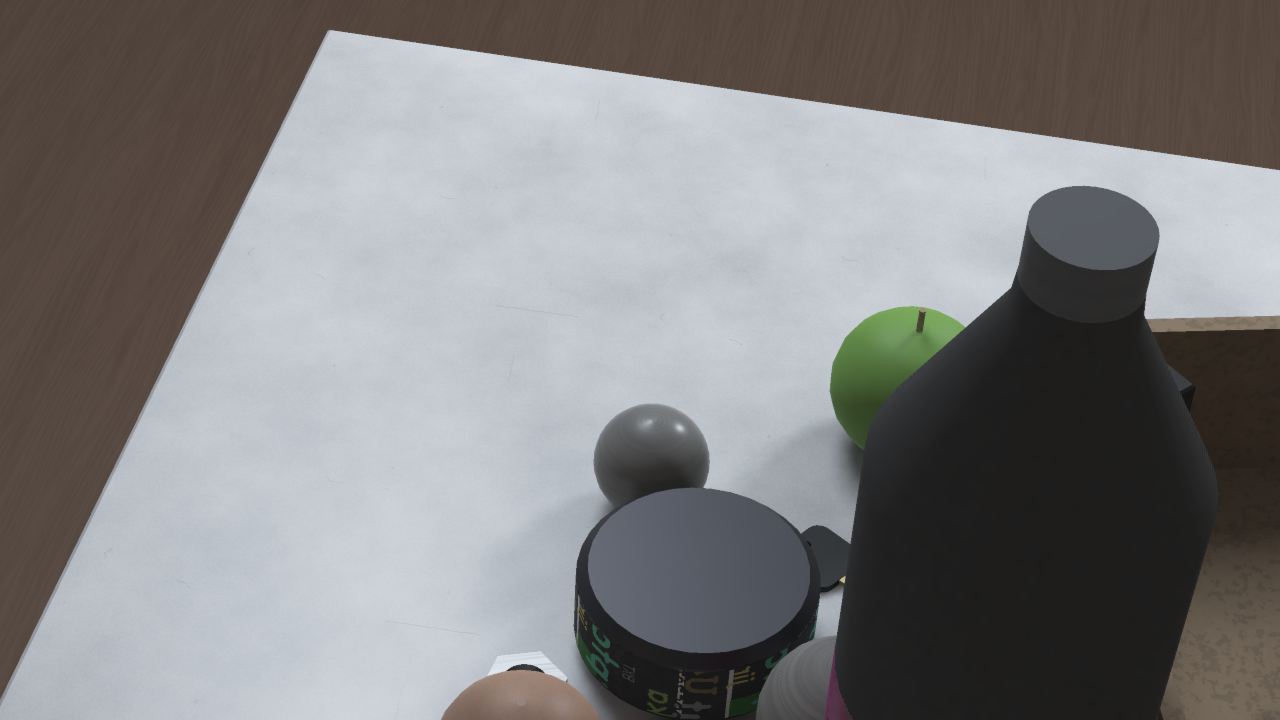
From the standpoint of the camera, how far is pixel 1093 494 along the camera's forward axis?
1.896 feet

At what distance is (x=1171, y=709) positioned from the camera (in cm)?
76.5

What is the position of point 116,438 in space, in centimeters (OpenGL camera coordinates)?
(-37.9, -5.7, -179.1)

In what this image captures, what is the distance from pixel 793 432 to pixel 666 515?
0.10 m

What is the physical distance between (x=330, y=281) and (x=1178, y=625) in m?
0.48

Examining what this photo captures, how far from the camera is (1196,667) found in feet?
2.86

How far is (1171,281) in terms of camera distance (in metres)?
1.03

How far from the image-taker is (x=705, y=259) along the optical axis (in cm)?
102.9

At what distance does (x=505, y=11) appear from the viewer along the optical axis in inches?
86.75

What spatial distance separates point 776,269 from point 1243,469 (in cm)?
20.7

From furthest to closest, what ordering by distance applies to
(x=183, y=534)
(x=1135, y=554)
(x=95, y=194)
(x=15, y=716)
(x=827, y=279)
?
(x=95, y=194) → (x=827, y=279) → (x=183, y=534) → (x=15, y=716) → (x=1135, y=554)

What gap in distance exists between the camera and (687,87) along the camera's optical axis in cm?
111.6

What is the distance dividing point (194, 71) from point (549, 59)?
30.5 centimetres

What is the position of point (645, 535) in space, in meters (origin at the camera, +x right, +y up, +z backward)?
(0.002, -0.061, -0.864)

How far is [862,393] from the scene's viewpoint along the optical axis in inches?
36.00

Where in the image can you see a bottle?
(1031, 499)

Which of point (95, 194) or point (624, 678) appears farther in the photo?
point (95, 194)

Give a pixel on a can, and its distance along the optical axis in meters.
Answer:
(693, 601), 0.843 meters

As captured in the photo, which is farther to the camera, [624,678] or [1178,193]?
[1178,193]
